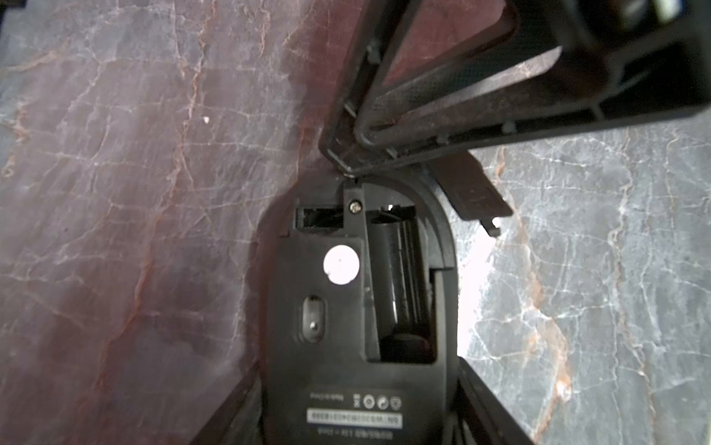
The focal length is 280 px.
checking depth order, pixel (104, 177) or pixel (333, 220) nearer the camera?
pixel (333, 220)
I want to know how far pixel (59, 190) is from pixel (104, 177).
0.7 inches
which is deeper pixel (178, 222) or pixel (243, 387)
pixel (178, 222)
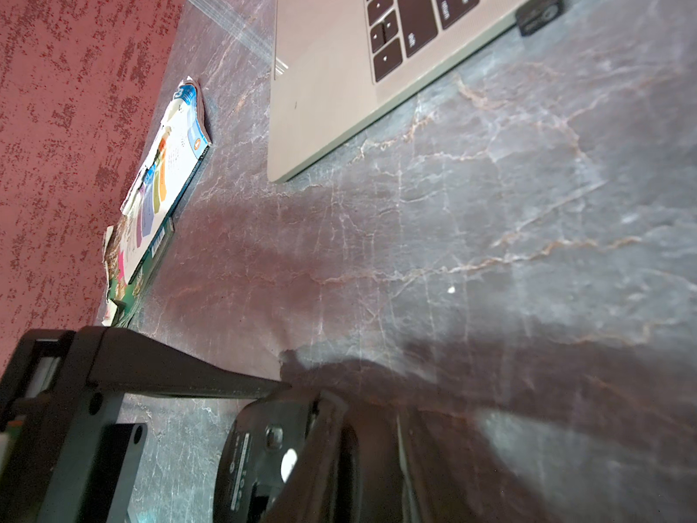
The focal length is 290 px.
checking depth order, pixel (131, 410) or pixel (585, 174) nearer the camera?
pixel (585, 174)
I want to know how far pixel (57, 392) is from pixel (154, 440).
7.9 inches
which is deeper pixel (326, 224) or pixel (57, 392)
pixel (326, 224)
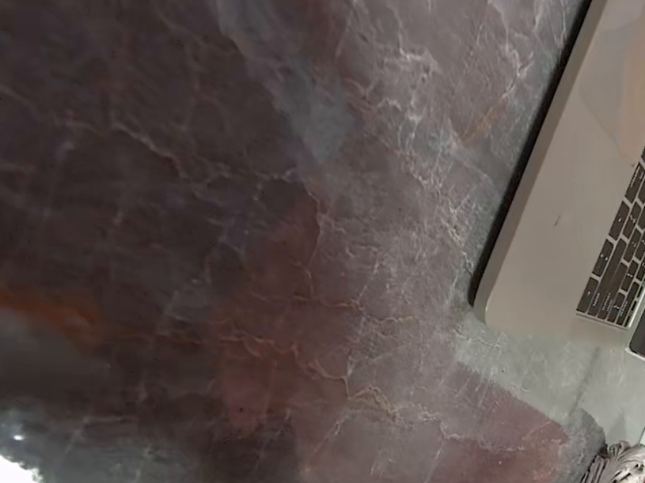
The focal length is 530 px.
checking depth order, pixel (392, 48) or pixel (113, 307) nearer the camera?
pixel (113, 307)
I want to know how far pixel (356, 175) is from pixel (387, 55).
1.1 inches
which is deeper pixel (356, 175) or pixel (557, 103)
pixel (557, 103)
